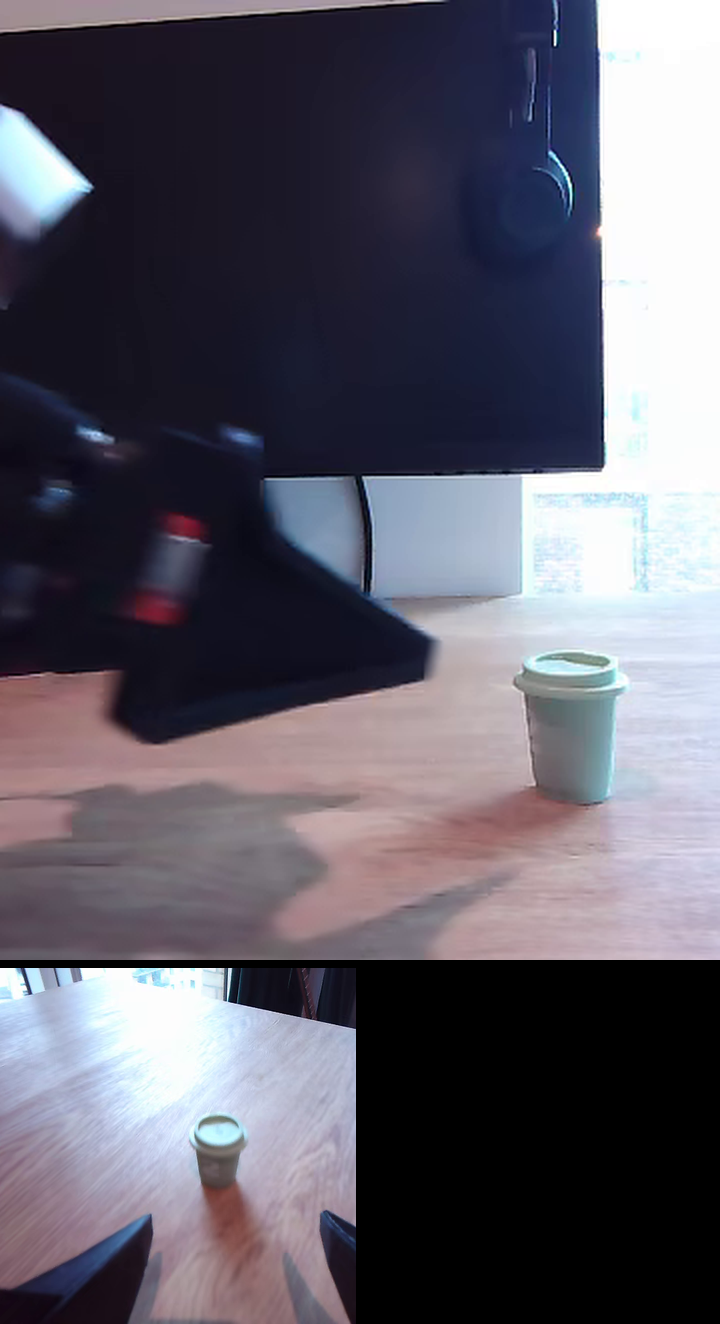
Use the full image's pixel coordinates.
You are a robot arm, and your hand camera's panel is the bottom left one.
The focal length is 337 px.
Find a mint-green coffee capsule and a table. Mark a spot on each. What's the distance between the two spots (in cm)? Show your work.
Mint-green coffee capsule: pixel (219, 1150), depth ≈ 20.0 cm
Table: pixel (92, 1079), depth ≈ 33.8 cm
Difference in the image plane ≈ 14.3 cm
Depth difference = 33.8 − 20.0 = 13.8 cm
Total distance = √(difference in the image plane² + depth difference²) = √(14.3² + 13.8²) = 19.9 cm
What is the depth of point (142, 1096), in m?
0.32
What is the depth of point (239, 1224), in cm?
20.5
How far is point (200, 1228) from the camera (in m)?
0.20
